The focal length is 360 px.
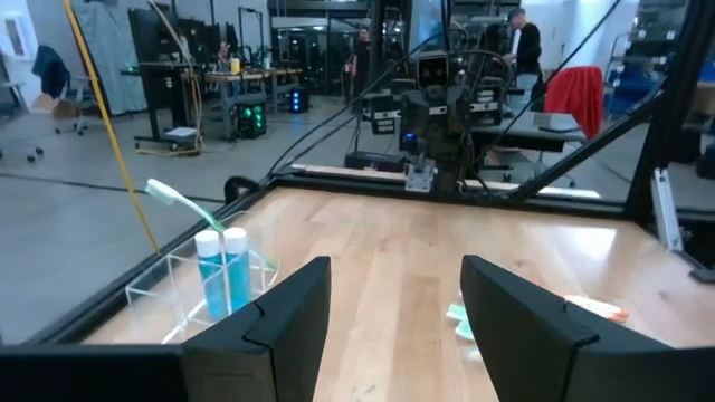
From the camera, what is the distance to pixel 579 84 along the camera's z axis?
115.94 inches

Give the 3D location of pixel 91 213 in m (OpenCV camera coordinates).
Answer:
(-1.914, 0.066, 2.543)

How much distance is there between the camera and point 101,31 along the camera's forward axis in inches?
157.09

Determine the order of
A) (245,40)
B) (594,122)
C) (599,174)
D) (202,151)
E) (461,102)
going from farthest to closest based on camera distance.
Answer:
(245,40), (202,151), (599,174), (594,122), (461,102)

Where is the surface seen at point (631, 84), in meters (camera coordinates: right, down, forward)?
(3.843, -1.705, 5.068)

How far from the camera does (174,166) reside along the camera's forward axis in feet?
11.61

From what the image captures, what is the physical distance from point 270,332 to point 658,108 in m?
0.78

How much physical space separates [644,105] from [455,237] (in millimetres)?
406

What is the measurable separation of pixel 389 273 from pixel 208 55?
4.69 m

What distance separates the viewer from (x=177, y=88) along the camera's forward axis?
405.3 cm

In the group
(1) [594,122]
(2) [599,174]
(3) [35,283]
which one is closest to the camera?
(3) [35,283]

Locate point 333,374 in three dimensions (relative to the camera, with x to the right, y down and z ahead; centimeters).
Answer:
(-2.4, 15.3, 32.4)

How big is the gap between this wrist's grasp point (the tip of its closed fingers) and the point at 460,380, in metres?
0.27

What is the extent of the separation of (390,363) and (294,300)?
0.30m

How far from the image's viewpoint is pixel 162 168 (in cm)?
349.0

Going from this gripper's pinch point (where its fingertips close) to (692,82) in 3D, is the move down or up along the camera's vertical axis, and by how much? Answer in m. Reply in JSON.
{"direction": "up", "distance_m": 0.218}

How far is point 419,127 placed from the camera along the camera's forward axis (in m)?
0.52

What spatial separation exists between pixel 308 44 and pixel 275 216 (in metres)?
5.00

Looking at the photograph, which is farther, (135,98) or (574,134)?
(135,98)

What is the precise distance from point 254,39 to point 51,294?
163.30 inches

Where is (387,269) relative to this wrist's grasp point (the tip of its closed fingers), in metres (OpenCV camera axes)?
(0.026, 0.069, 0.380)

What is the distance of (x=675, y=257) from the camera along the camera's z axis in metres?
0.55

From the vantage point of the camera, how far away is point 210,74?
13.795 feet

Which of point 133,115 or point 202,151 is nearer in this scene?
point 202,151

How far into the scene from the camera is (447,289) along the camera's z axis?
0.45 metres

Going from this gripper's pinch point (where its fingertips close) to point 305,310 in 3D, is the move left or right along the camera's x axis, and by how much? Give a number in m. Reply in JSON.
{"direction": "left", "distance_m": 0.022}
